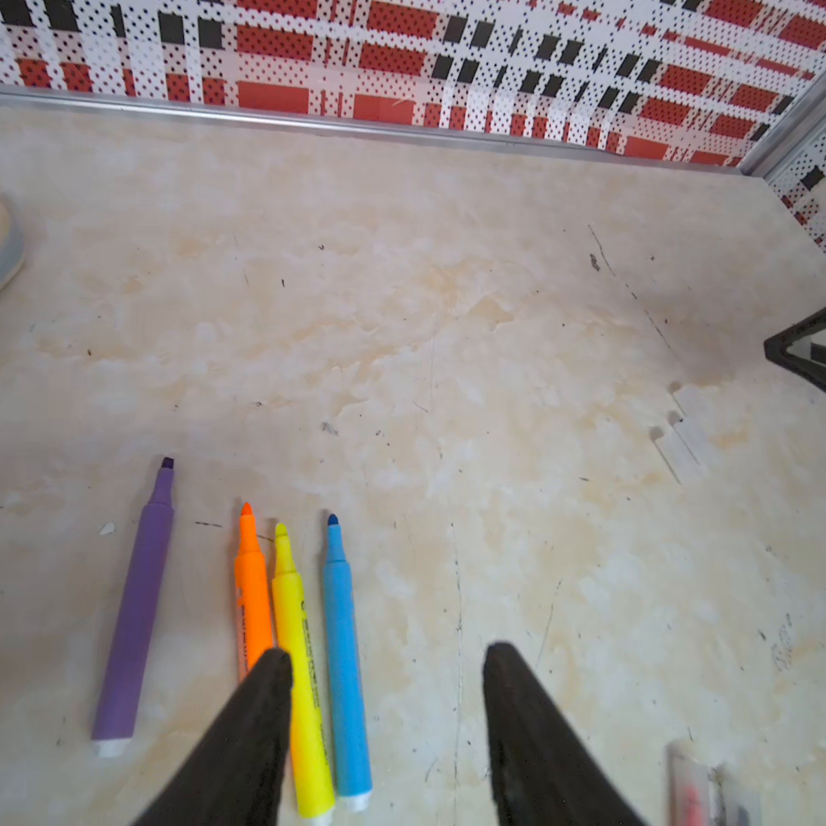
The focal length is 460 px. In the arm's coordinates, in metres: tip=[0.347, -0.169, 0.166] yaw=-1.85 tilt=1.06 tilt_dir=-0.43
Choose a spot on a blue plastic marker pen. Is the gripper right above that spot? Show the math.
Blue plastic marker pen: at (339, 606)
Going straight down, the gripper lands at: (308, 702)
Gap right in the image ≈ 0.012 m
Gap up in the image ≈ 0.039 m
Image right, in the arm's axes = (cos(yaw), sin(yaw)) = (cos(-1.85), sin(-1.85)) = (-0.276, -0.961)
Image up, in the arm's axes = (-sin(yaw), cos(yaw)) = (0.961, -0.276)
Move = gap right × image right + gap up × image up = 0.012 × (-0.276, -0.961) + 0.039 × (0.961, -0.276) = (0.034, -0.022) m
Goal = tip + move = (0.347, -0.169) + (0.034, -0.022) = (0.381, -0.191) m
Length of the move = √(0.034² + (-0.022)²) = 0.040 m
Lined up (within 0.02 m)? 0.040 ≥ 0.02, so no
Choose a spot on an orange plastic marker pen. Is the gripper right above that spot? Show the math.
Orange plastic marker pen: at (252, 569)
Going straight down, the gripper lands at: (308, 702)
Gap right in the image ≈ -0.033 m
Gap up in the image ≈ 0.053 m
Image right, in the arm's axes = (cos(yaw), sin(yaw)) = (cos(-1.85), sin(-1.85)) = (-0.276, -0.961)
Image up, in the arm's axes = (-sin(yaw), cos(yaw)) = (0.961, -0.276)
Move = gap right × image right + gap up × image up = -0.033 × (-0.276, -0.961) + 0.053 × (0.961, -0.276) = (0.060, 0.017) m
Goal = tip + move = (0.347, -0.169) + (0.060, 0.017) = (0.407, -0.152) m
Length of the move = √(0.060² + 0.017²) = 0.062 m
Lined up (within 0.02 m)? 0.062 ≥ 0.02, so no
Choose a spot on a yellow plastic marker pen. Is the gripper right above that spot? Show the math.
Yellow plastic marker pen: at (312, 772)
Going straight down, the gripper lands at: (308, 702)
Gap right in the image ≈ 0.004 m
Gap up in the image ≈ -0.024 m
Image right, in the arm's axes = (cos(yaw), sin(yaw)) = (cos(-1.85), sin(-1.85)) = (-0.276, -0.961)
Image up, in the arm's axes = (-sin(yaw), cos(yaw)) = (0.961, -0.276)
Move = gap right × image right + gap up × image up = 0.004 × (-0.276, -0.961) + (-0.024) × (0.961, -0.276) = (-0.024, 0.003) m
Goal = tip + move = (0.347, -0.169) + (-0.024, 0.003) = (0.323, -0.166) m
Length of the move = √((-0.024)² + 0.003²) = 0.024 m
Lined up (within 0.02 m)? 0.024 ≥ 0.02, so no
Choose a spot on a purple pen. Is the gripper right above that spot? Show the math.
Purple pen: at (124, 678)
Going straight down, the gripper lands at: (308, 702)
Gap right in the image ≈ -0.078 m
Gap up in the image ≈ 0.008 m
Image right, in the arm's axes = (cos(yaw), sin(yaw)) = (cos(-1.85), sin(-1.85)) = (-0.276, -0.961)
Image up, in the arm's axes = (-sin(yaw), cos(yaw)) = (0.961, -0.276)
Move = gap right × image right + gap up × image up = -0.078 × (-0.276, -0.961) + 0.008 × (0.961, -0.276) = (0.029, 0.073) m
Goal = tip + move = (0.347, -0.169) + (0.029, 0.073) = (0.376, -0.096) m
Length of the move = √(0.029² + 0.073²) = 0.079 m
Lined up (within 0.02 m)? 0.079 ≥ 0.02, so no
